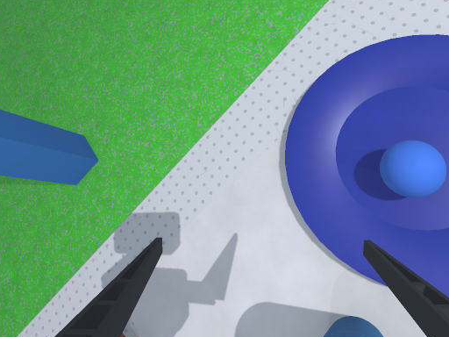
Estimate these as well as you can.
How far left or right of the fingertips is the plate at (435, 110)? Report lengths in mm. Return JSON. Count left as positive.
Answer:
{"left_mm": -178}
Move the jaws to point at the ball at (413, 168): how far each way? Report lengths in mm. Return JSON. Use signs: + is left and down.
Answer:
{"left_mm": -127, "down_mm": -7}
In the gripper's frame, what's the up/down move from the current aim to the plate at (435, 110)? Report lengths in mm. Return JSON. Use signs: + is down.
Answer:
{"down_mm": -52}
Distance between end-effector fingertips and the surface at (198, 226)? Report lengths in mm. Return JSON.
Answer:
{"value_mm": 238}
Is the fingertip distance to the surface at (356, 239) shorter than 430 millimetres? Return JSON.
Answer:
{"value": true}
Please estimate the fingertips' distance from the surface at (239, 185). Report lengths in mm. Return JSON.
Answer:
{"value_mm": 217}
